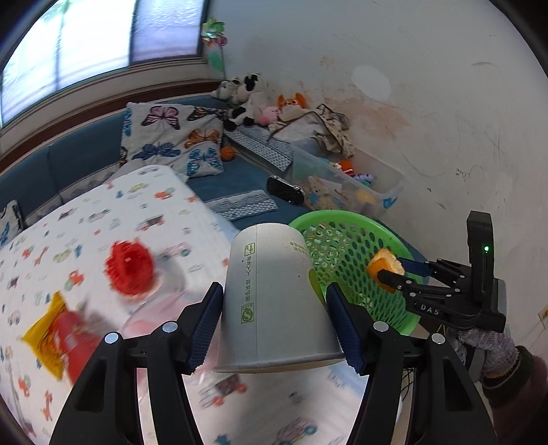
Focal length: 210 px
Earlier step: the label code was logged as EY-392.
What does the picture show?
A gripper holds a clear plastic bottle over a table with a floral cloth, while another robotic gripper holds an orange-brown item near a green basket.
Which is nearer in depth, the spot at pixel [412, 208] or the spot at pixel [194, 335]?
The nearer one is the spot at pixel [194, 335].
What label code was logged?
EY-392
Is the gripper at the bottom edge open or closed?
Closed around a bottle
